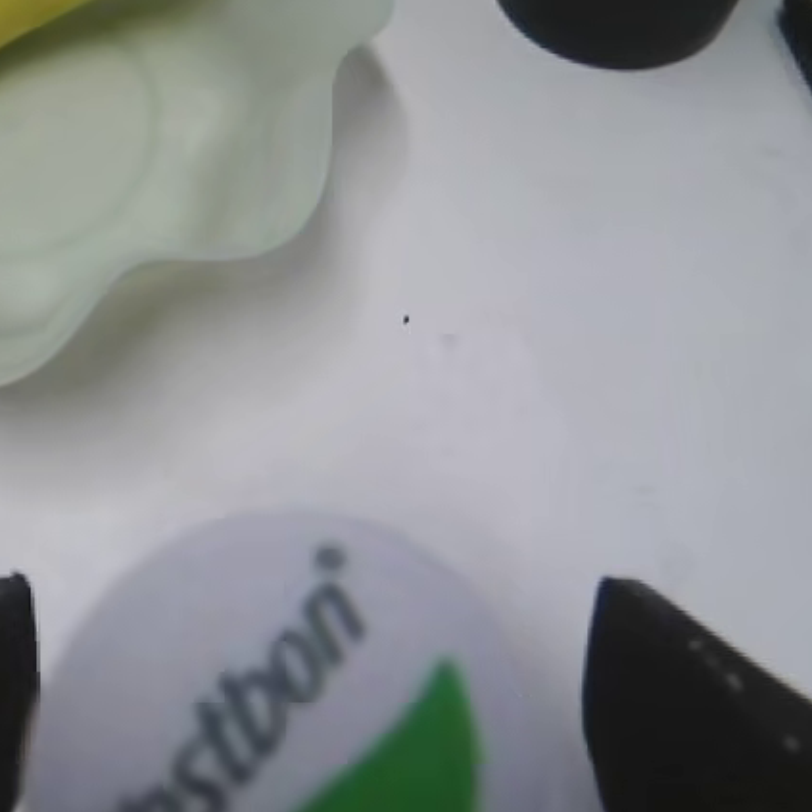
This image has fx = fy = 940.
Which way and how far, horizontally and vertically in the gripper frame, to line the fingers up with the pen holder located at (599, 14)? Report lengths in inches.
right 3.4 in, then up 3.1 in
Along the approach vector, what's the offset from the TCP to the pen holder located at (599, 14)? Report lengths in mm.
195 mm
